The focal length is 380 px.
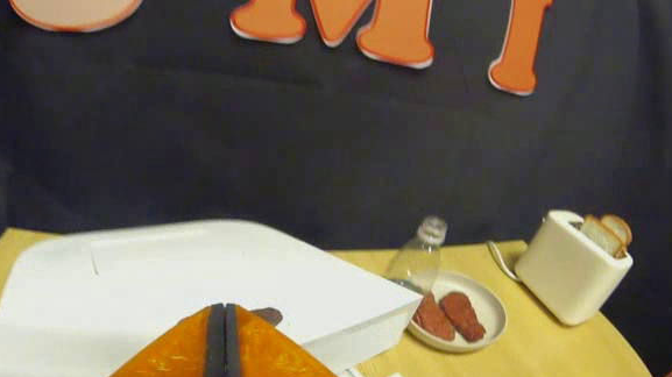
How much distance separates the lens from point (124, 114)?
50.2 centimetres

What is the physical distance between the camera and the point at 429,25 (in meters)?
0.572

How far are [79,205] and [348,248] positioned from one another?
53.8 centimetres

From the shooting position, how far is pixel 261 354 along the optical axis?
0.106m

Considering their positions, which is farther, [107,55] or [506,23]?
[506,23]

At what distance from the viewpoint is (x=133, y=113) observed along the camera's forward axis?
50.6 centimetres

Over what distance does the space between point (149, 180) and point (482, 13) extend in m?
0.702

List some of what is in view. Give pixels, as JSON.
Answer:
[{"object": "small dark button", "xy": [268, 314]}, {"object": "small clear bottle", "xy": [422, 251]}, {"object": "white toaster", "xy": [571, 272]}]

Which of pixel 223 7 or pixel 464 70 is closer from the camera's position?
pixel 223 7

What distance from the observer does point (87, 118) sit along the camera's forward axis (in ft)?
1.608

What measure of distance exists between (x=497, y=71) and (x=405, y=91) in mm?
225

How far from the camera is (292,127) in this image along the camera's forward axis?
1.936ft

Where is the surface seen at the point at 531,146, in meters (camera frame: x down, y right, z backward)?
(-0.097, 0.467, -0.783)

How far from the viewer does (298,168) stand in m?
0.631

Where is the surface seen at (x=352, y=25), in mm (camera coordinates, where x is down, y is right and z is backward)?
(-282, 39, -529)

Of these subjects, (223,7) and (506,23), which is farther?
(506,23)

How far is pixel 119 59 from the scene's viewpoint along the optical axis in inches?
18.10

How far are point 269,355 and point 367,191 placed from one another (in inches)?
23.65
